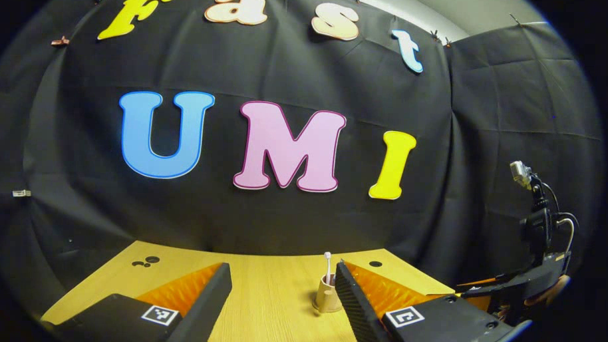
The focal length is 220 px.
Would you say the cup at pixel x=326, y=297 or point x=187, y=202 is farther from the camera?

point x=187, y=202

Given point x=267, y=132 and point x=279, y=228, return the one closer to the camera.

point x=267, y=132

For this image, determine the depth of point x=283, y=121. No need to be exact.

0.61 m

Could you estimate how far point x=390, y=215 is from the camera? No need to be exact.

0.79 m

What's the depth to point x=409, y=74? No need to be exact.

0.71 m

